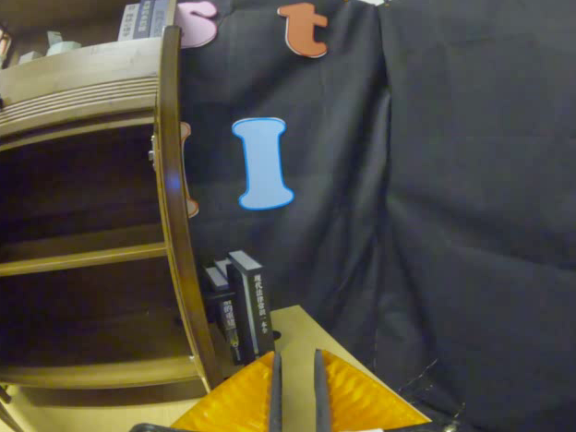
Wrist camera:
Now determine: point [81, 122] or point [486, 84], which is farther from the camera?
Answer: The farther one is point [486, 84].
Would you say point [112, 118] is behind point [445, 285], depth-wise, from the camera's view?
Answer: no
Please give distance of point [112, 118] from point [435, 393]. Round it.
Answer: Somewhere around 120 centimetres.
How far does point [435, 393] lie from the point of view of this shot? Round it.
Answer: Somewhere near 75 centimetres.
